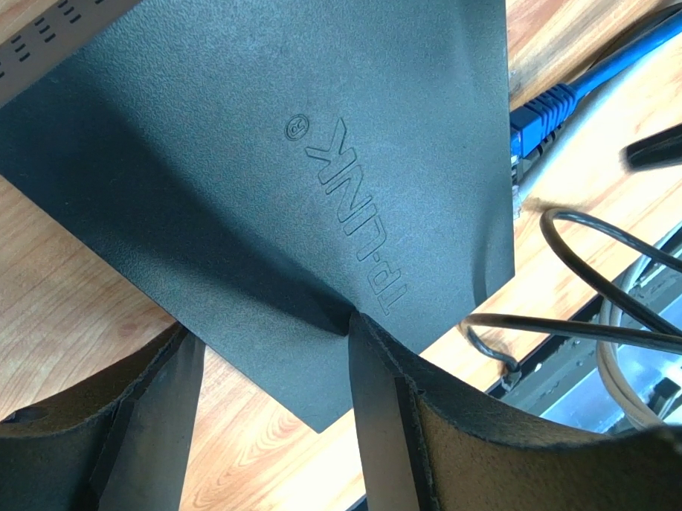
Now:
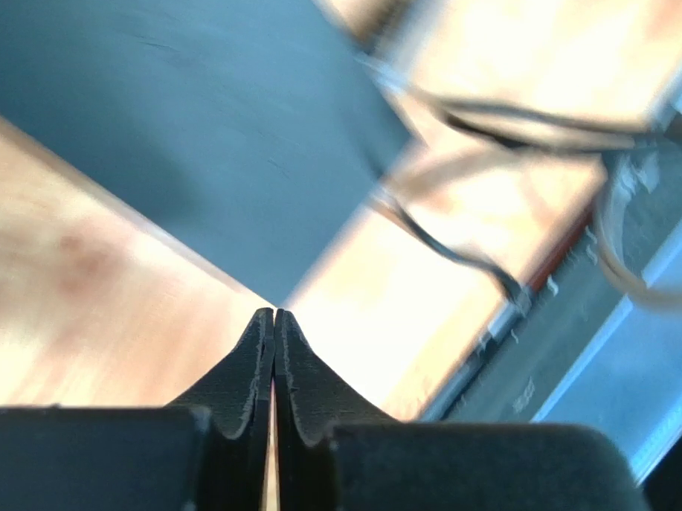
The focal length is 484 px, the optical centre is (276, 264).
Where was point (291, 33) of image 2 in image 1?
[492, 146]
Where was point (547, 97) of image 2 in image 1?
[619, 209]
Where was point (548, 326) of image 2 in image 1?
[519, 401]
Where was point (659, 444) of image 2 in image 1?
hidden
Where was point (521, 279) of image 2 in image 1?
[519, 362]
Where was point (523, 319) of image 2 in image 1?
[503, 394]
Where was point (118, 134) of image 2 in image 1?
[267, 247]
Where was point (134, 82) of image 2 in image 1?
[312, 187]
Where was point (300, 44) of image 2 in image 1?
[493, 159]
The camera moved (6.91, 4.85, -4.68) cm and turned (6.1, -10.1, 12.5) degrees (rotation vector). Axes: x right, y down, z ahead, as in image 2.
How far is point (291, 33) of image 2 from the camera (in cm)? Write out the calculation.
In image 1: (492, 146)
Lens distortion: small
Without the rotation = (492, 146) rotated by (-6.1, 10.1, -12.5) degrees = (567, 134)
Shift in x = 567 - 291 = 276 px
Pixels from centre = 567 - 276 = 291 px
Depth = (focal length * move right - pixels from centre * move ahead) / shift = (484 * 6.91 - 291 * (-4.68)) / 276 = (3344.44 - (-1361.88)) / 276 = 4706.32 / 276 = 17.1 cm
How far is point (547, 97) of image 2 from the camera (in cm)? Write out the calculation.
In image 1: (619, 209)
Lens distortion: small
Without the rotation = (619, 209) rotated by (-6.1, 10.1, -12.5) degrees = (741, 163)
Shift in x = 741 - 547 = 194 px
Pixels from centre = 741 - 276 = 465 px
Depth = (focal length * move right - pixels from centre * move ahead) / shift = (484 * 6.91 - 465 * (-4.68)) / 194 = (3344.44 - (-2176.2)) / 194 = 5520.64 / 194 = 28.5 cm
